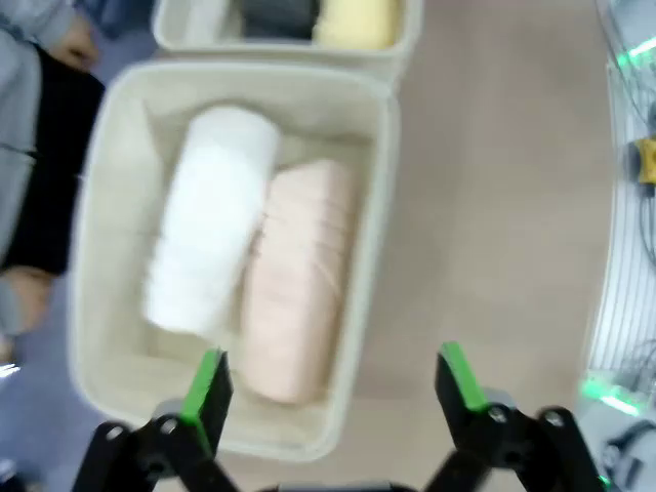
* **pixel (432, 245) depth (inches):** 15
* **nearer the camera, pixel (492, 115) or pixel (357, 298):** pixel (357, 298)
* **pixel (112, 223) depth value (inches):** 11
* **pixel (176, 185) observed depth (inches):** 12
